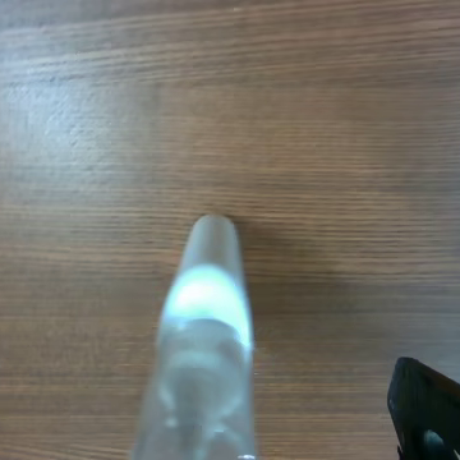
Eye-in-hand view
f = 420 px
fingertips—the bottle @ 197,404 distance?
1.1 cm
